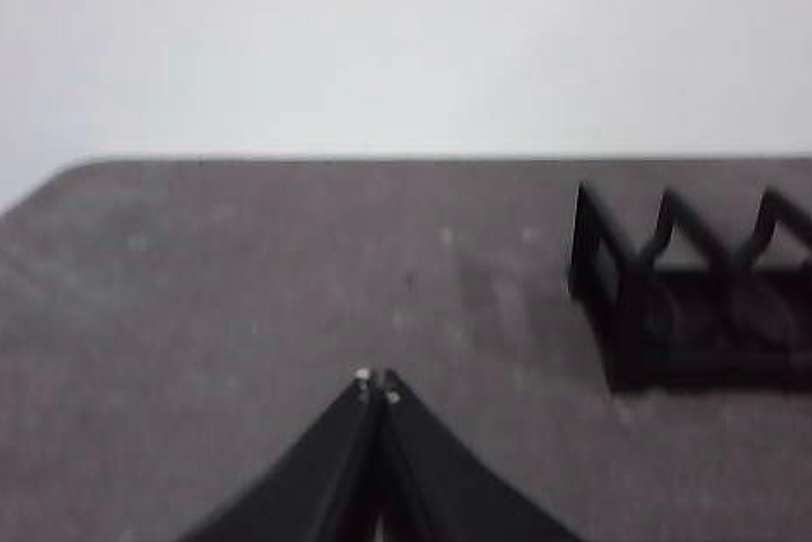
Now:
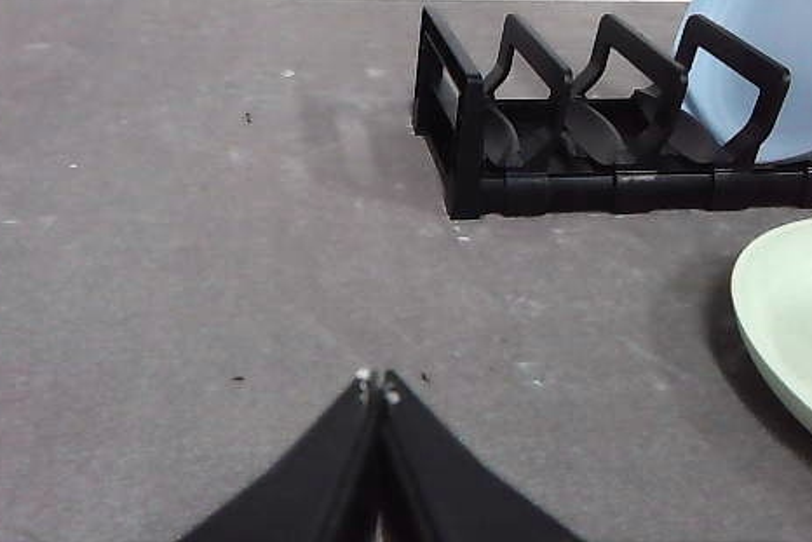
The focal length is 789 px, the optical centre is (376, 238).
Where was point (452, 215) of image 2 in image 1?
[612, 389]
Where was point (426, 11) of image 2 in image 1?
[582, 186]
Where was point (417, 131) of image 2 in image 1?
[574, 298]
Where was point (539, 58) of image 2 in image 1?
[699, 232]
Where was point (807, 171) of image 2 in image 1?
out of view
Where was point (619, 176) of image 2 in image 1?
[792, 356]
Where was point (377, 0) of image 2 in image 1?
[531, 162]
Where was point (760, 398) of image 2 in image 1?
out of view
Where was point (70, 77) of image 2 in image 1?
[252, 240]
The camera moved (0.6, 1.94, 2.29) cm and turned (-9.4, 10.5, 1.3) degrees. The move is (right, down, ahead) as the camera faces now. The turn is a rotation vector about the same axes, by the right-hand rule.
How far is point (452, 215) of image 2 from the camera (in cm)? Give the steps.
Match in image 1: (612, 389)
Lens distortion: small
Corrected for the turn = (612, 389) rotated by (9.4, -10.5, -1.3) degrees = (460, 251)
Shift in y = 251 - 215 = 36 px
Pixels from centre = 251 - 238 = 13 px
Depth = (focal length · move down - pixels from centre · move ahead) / shift = (789 · 1.94 - 13 · 2.29) / 36 = (1530.66 - 29.77) / 36 = 1500.89 / 36 = 41.7 cm
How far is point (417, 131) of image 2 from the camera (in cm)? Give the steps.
Match in image 1: (574, 298)
Lens distortion: small
Corrected for the turn = (574, 298) rotated by (9.4, -10.5, -1.3) degrees = (425, 165)
Shift in y = 165 - 131 = 34 px
Pixels from centre = 165 - 238 = -73 px
Depth = (focal length · move down - pixels from centre · move ahead) / shift = (789 · 1.94 - (-73) · 2.29) / 34 = (1530.66 - (-167.17)) / 34 = 1697.83 / 34 = 49.9 cm
